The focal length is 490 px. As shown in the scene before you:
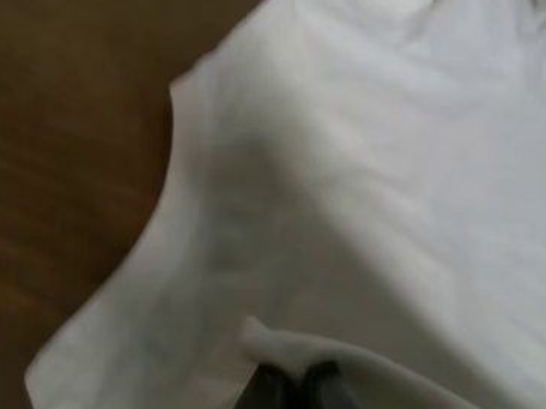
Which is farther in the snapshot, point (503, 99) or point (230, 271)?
point (503, 99)

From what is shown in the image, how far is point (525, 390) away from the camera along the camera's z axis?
25.5 centimetres

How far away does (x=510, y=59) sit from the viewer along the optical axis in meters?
0.326

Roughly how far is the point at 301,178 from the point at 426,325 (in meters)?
0.101

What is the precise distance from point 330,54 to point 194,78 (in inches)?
3.55

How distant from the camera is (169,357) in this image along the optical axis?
0.685ft

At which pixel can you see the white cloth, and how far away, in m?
(461, 202), 0.289 m

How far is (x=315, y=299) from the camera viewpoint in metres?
0.238

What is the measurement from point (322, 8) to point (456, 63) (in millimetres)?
97

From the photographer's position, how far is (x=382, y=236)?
0.858ft

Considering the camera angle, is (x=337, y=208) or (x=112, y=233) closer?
(x=112, y=233)

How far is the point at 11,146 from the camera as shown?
0.736 ft

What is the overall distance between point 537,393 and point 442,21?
0.777ft

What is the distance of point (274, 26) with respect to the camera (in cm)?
28.9

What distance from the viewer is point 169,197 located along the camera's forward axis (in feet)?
0.767

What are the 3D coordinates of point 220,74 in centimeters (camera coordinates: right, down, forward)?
(-2.8, -7.0, 26.4)

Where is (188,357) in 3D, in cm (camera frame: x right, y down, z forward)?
(-3.6, 6.5, 21.1)
